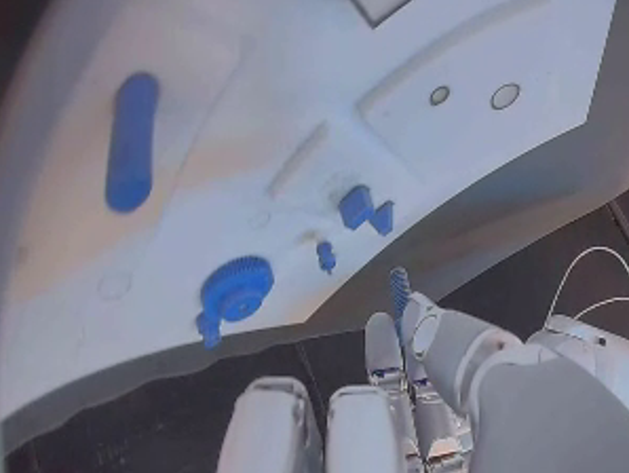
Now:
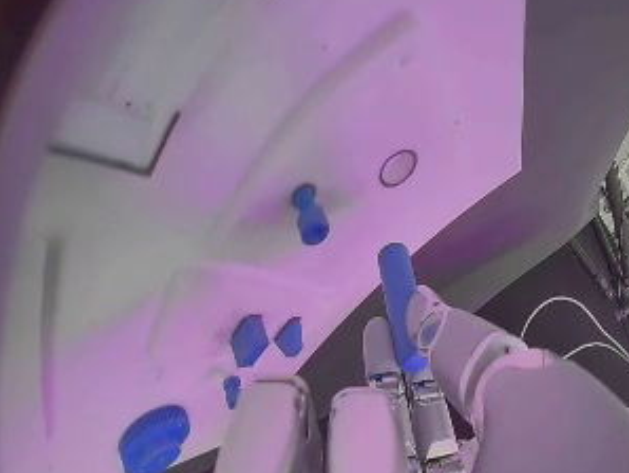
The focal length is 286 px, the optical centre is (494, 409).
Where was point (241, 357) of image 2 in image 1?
[347, 221]
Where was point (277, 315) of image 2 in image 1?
[380, 193]
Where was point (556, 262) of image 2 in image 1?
[597, 220]
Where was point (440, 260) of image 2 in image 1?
[505, 188]
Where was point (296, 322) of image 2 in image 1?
[390, 206]
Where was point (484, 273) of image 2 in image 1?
[534, 213]
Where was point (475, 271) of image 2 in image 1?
[528, 208]
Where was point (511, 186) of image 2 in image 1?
[575, 135]
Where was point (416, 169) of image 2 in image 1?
[516, 101]
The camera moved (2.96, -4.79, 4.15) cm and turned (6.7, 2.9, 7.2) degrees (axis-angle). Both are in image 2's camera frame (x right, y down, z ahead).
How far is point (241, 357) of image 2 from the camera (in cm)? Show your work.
Same point in image 1: (347, 221)
Lens distortion: too large to triangulate
Estimated depth ≈ 12.9 cm
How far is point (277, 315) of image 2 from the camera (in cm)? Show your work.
Same point in image 1: (380, 193)
Lens distortion: too large to triangulate
Estimated depth ≈ 15.2 cm
